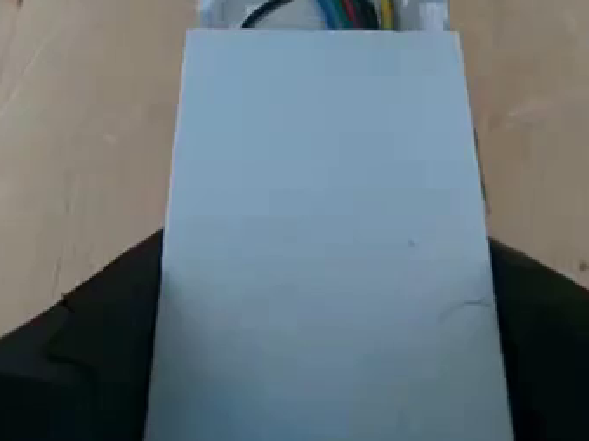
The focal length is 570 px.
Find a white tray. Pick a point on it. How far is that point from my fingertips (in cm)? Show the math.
Where the fingertips would meet: pixel (321, 266), depth ≈ 10.9 cm
White tray: pixel (318, 254), depth ≈ 8.9 cm
Forward = object depth − fingertip depth = 8.9 − 10.9 = -2.0 cm
Right of the fingertips ≈ -0.2 cm
Down from the fingertips ≈ -0.5 cm
Distance = √(forward² + right² + down²) = √((-2.0)² + (-0.2)² + (-0.5)²) = 2.1 cm
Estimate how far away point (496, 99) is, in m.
0.15
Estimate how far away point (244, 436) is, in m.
0.08
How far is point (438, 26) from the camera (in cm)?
10.6
